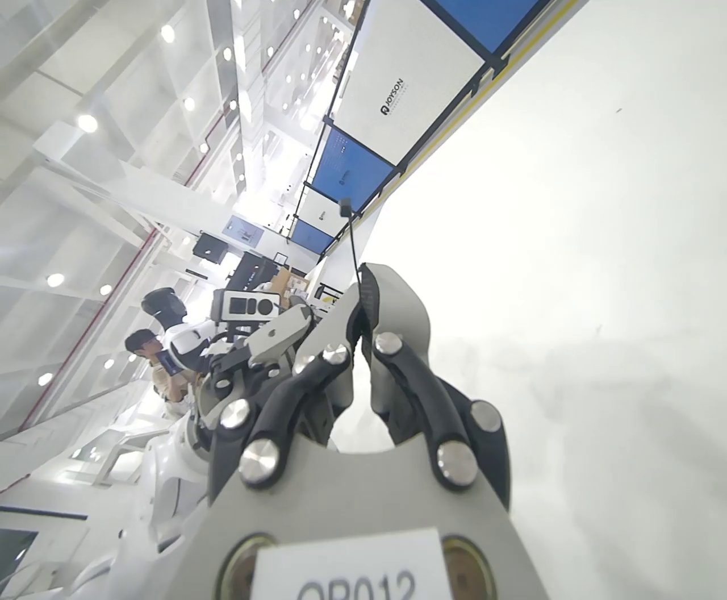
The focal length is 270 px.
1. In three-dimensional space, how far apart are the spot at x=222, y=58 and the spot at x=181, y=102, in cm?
156.2cm
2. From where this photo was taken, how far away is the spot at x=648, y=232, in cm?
14.9cm
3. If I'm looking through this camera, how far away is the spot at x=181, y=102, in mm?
5725mm
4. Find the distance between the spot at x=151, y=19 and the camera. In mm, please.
4678mm
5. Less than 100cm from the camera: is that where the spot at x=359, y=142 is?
no
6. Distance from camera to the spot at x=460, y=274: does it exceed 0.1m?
yes
